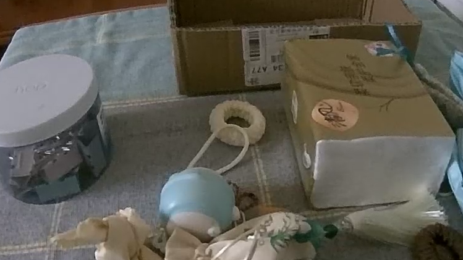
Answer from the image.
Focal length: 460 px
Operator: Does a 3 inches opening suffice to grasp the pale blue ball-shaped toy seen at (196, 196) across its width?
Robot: Yes.
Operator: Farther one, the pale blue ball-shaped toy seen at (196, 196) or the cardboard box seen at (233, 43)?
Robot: The cardboard box.
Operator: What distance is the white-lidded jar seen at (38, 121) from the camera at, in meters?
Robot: About 0.275 meters.
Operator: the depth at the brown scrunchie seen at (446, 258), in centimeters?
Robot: About 25.2 centimeters.
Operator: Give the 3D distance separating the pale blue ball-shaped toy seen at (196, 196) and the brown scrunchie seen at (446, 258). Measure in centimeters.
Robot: About 15.5 centimeters.
